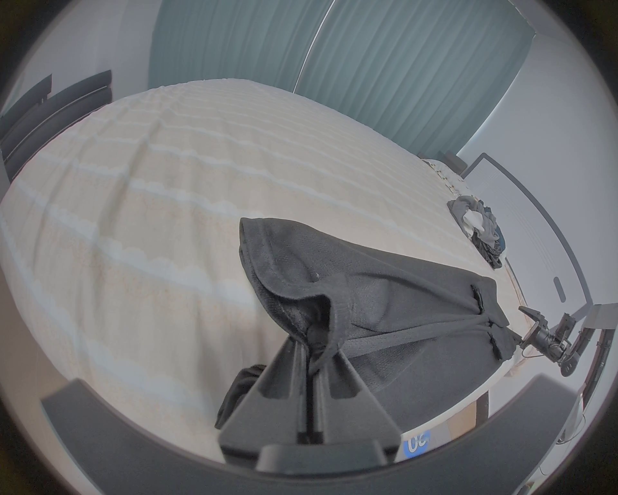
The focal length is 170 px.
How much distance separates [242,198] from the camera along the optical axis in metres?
0.165

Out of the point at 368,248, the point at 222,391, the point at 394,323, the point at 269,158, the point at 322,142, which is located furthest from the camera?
the point at 322,142

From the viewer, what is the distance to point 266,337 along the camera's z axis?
0.339ft

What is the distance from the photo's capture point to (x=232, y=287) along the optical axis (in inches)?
4.50

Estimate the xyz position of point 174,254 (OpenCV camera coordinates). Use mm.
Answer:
(-103, 5, 108)

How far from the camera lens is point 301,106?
1.991 feet

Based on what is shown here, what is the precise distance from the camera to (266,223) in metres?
0.142

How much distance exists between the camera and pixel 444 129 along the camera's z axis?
1130mm

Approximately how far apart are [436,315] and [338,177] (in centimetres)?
25.3

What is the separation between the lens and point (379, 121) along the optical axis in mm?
1207

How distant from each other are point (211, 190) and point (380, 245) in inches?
8.29

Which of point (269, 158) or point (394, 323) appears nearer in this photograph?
point (394, 323)

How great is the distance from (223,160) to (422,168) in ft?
3.673

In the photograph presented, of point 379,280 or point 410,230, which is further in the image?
point 410,230

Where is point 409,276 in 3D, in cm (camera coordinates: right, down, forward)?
(11.9, 3.3, 17.6)

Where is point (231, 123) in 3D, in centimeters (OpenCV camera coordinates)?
(-14.8, -23.8, 25.8)

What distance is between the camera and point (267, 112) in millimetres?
376

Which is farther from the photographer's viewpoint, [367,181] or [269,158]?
[367,181]

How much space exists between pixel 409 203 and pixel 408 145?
154.6 cm

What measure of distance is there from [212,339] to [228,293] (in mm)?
33

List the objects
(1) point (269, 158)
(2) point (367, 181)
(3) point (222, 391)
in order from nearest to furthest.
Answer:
1. (3) point (222, 391)
2. (1) point (269, 158)
3. (2) point (367, 181)

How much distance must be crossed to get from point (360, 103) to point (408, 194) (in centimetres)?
133.1

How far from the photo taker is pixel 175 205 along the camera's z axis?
0.416 ft
